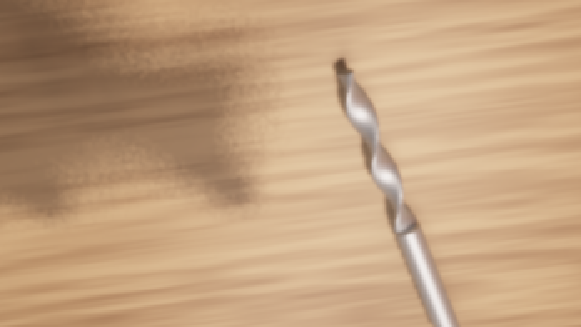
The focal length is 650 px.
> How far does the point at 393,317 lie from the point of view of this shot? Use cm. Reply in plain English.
About 18.2 cm.
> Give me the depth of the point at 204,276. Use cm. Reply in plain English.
The depth is 17.3 cm.
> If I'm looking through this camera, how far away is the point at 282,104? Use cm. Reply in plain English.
Around 15.7 cm.
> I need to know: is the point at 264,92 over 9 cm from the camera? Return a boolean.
true
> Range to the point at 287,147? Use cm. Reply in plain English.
Estimated at 16.1 cm.
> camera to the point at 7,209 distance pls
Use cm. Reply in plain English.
16.2 cm.
